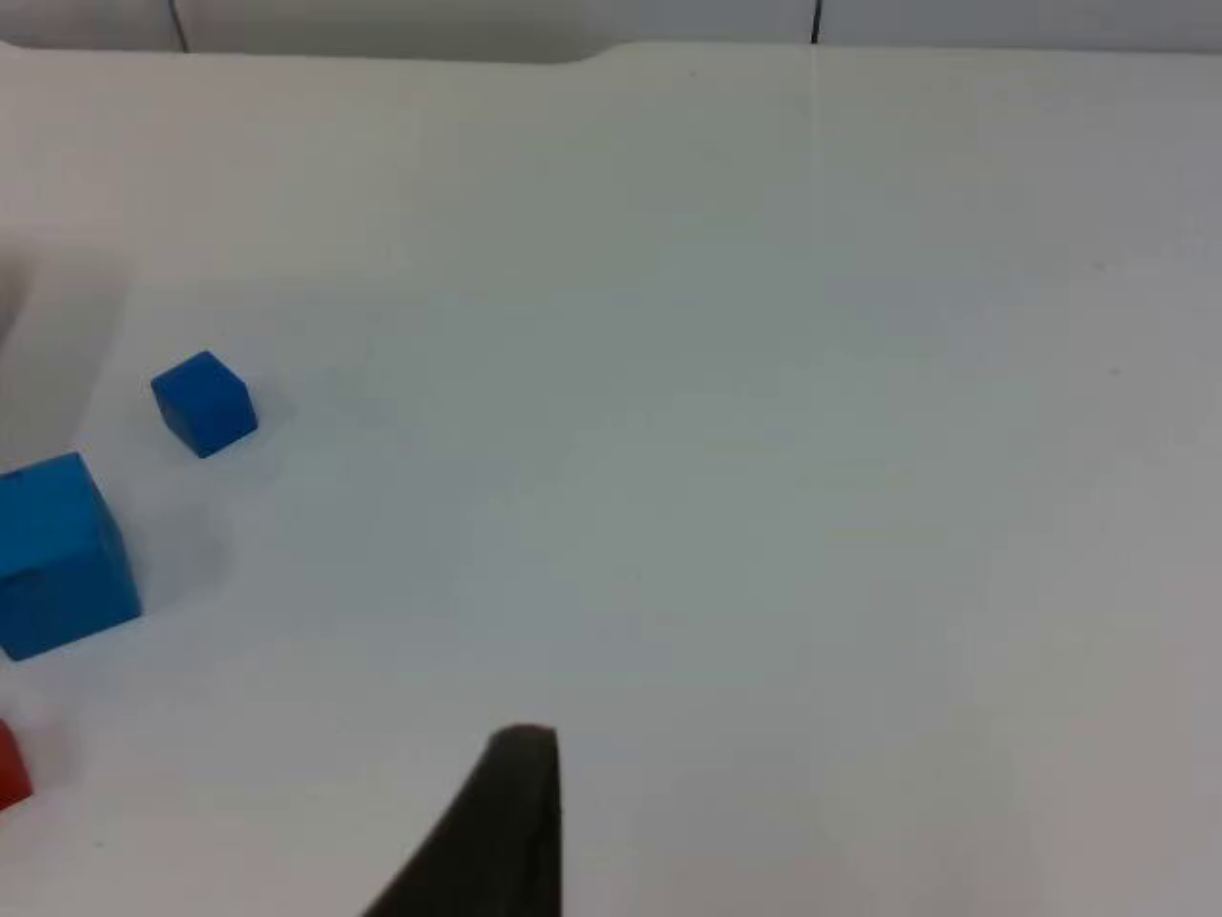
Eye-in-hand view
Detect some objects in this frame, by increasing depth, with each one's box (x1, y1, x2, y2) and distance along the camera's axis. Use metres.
- large blue cube: [0, 453, 139, 659], 0.429 m
- small blue cube: [151, 352, 258, 458], 0.499 m

